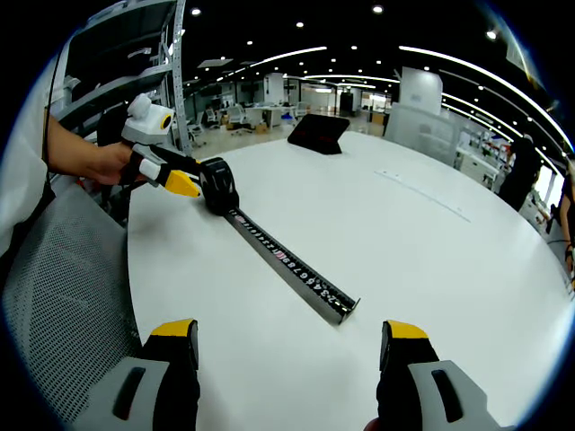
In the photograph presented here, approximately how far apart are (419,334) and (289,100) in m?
6.238

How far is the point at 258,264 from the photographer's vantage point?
0.218 metres

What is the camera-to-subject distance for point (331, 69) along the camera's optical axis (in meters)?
4.498

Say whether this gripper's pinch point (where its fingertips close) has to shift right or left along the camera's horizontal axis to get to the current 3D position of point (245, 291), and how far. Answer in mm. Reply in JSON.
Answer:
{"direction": "left", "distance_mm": 51}

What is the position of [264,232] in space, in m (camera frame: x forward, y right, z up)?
(0.251, -0.034, -0.005)

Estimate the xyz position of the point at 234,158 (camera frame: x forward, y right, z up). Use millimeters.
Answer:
(512, -161, 203)

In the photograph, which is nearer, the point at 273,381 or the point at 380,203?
the point at 273,381

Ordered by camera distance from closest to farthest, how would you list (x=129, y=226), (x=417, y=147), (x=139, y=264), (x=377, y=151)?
(x=139, y=264) → (x=129, y=226) → (x=377, y=151) → (x=417, y=147)

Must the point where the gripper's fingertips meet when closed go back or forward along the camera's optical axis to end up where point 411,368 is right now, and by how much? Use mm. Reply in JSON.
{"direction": "back", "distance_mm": 71}

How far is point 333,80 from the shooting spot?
15.601 feet

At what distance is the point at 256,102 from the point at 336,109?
8.122 feet

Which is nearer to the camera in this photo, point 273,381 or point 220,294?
point 273,381

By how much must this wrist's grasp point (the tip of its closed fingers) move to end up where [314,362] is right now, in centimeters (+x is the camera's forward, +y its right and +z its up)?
(0.7, 1.7, -5.3)

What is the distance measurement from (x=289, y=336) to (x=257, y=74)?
21.982 feet

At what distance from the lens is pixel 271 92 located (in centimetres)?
474.2

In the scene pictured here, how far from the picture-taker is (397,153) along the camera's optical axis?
603mm

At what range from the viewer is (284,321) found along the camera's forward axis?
16.4cm

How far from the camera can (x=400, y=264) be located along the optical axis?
21.3cm

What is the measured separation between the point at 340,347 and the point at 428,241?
22.0 cm

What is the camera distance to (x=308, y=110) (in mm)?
4660

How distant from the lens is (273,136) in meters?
3.488

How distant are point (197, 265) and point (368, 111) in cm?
631.4

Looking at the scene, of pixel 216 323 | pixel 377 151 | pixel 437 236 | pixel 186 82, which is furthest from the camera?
pixel 186 82

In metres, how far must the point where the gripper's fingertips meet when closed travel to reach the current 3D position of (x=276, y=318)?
0.050

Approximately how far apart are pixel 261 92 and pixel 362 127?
130.05 inches

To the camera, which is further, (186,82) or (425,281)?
(186,82)

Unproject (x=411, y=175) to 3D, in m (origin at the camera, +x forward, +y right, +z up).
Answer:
(0.442, 0.341, 0.148)
